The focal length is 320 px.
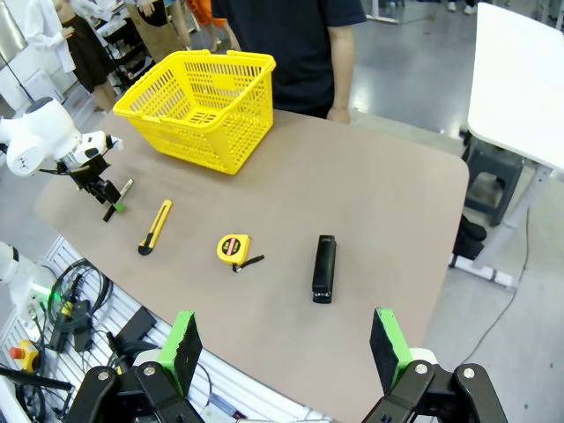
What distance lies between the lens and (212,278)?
60.7 cm

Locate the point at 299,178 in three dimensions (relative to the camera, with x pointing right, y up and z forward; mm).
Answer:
(37, 92, 695)

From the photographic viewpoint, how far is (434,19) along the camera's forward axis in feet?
9.03

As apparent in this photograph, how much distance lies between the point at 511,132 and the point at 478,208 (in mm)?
902

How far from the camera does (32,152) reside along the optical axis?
48.9 centimetres

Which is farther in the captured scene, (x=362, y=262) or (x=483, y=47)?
(x=483, y=47)

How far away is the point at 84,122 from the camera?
2735mm

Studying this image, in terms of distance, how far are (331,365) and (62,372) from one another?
0.77m

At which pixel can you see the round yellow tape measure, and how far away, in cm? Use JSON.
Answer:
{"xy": [233, 248], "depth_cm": 61.2}

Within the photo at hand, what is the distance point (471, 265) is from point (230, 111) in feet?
4.46

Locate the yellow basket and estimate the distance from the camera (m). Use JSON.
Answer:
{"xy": [198, 97], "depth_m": 0.866}

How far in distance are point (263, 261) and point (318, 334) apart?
0.17m

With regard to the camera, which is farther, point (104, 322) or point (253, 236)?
point (104, 322)

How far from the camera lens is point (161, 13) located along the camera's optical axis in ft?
5.55

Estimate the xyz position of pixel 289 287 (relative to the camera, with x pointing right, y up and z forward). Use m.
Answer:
(0.013, -0.121, 0.569)

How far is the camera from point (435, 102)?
2.05 metres

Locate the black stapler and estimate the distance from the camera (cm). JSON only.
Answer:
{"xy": [325, 268], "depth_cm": 53.1}

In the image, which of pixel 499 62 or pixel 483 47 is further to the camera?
pixel 483 47

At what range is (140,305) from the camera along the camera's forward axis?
29.78 inches

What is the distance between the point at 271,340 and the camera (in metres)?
0.52

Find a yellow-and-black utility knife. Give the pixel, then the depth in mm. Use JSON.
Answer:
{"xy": [156, 226], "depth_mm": 691}
